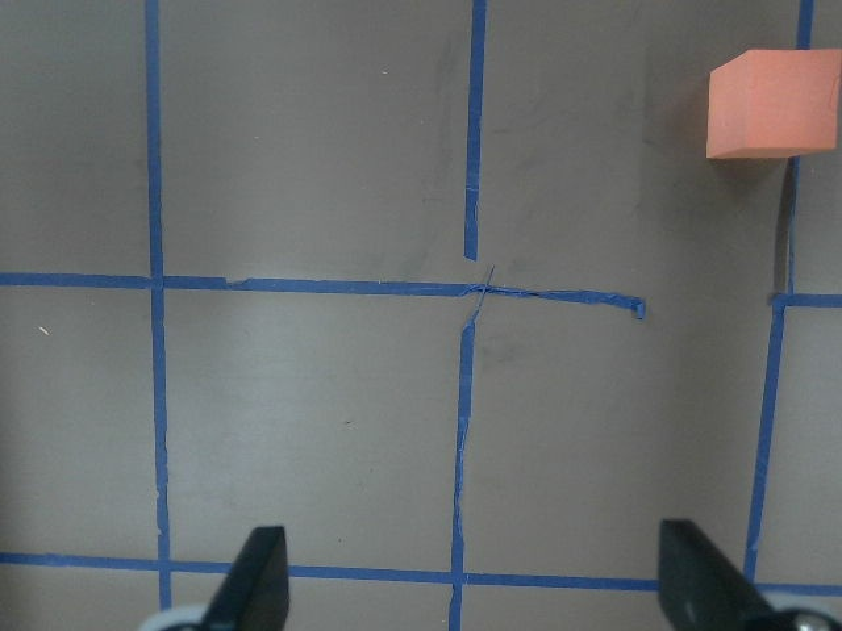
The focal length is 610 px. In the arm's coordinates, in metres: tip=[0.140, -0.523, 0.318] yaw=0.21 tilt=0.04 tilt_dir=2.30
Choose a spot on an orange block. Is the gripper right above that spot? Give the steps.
Orange block: pixel (772, 97)
Going straight down, the gripper lands at: (451, 364)
Offset right in the image ≈ 0.206 m
Offset up in the image ≈ 0.178 m
Image right, in the arm's axes = (cos(yaw), sin(yaw)) = (cos(0.21), sin(0.21)) = (0.978, 0.208)
Image up, in the arm's axes = (-sin(yaw), cos(yaw)) = (-0.208, 0.978)
Move = offset right × image right + offset up × image up = 0.206 × (0.978, 0.208) + 0.178 × (-0.208, 0.978) = (0.164, 0.217) m
New position = tip + move = (0.140, -0.523) + (0.164, 0.217) = (0.304, -0.306) m
Distance to move = √(0.164² + 0.217²) = 0.272 m
Lined up (within 0.02 m)? 0.272 ≥ 0.02, so no
